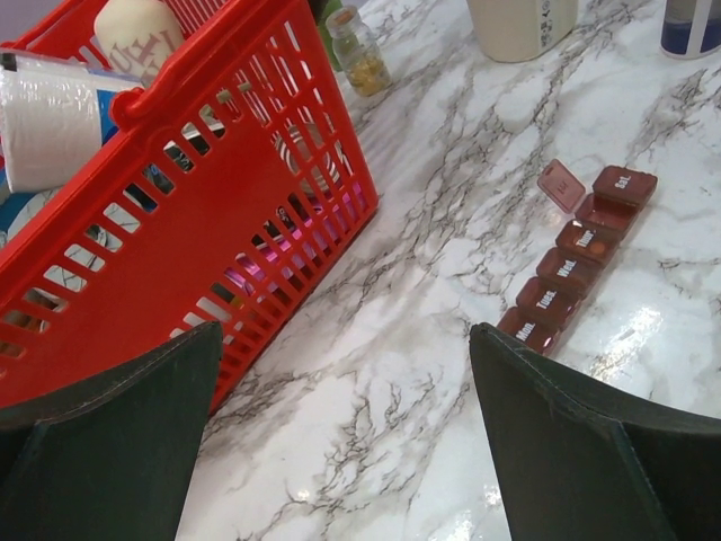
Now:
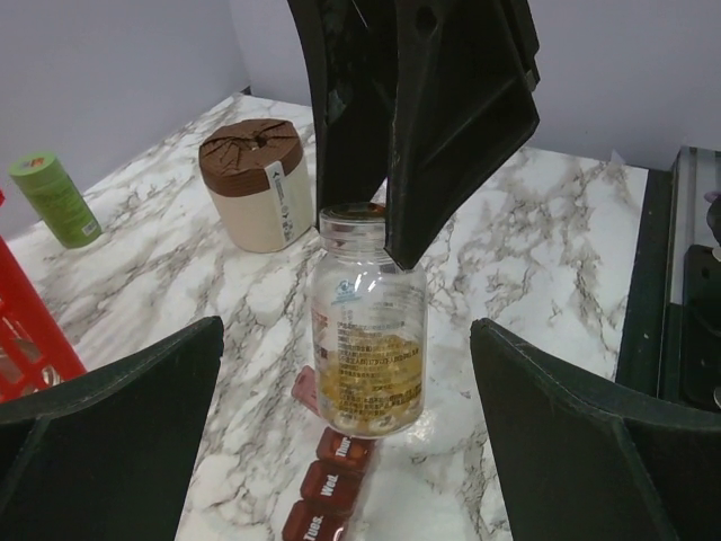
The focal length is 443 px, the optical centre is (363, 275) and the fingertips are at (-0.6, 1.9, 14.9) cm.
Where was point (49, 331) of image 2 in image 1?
[339, 110]
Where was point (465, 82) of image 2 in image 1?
out of view
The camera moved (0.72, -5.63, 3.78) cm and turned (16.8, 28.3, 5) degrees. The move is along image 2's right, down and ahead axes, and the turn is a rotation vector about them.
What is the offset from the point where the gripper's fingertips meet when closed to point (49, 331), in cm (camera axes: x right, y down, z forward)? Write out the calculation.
Same point in image 1: (339, 110)
Lens distortion: small
Without the rotation = (339, 110) rotated by (-16.8, -28.3, -5) degrees = (91, 247)
Shift in y = 247 - 331 = -84 px
Pixels from centre = 247 - 275 = -28 px
Depth = (focal length * move down - pixels from centre * move ahead) / shift = (443 * (-5.63) - (-28) * 3.78) / (-84) = (-2494.09 - (-105.84)) / (-84) = -2388.25 / (-84) = 28.4 cm
Right of the camera ≈ -20.5 cm
Down from the camera ≈ 3.6 cm
Offset = (right, down, depth) - fingertips = (-20.5, 3.6, 28.4) - (-0.6, 1.9, 14.9) = (-19.9, 1.7, 13.5) cm
Would the fingertips close on that exact spot? no
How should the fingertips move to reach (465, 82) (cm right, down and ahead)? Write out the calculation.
Same point in image 1: out of view, so can't triangulate
Depth ≈ 15.9 cm
Right of the camera = (x - centre x) * depth / focal length = (465 - 363) * 15.9 / 443 = 3.7 cm
Down from the camera = (y - centre y) * depth / focal length = (82 - 275) * 15.9 / 443 = -6.9 cm
Offset = (right, down, depth) - fingertips = (3.7, -6.9, 15.9) - (-0.6, 1.9, 14.9) = (4.3, -8.8, 1.0) cm
Would the fingertips close on that exact spot? no
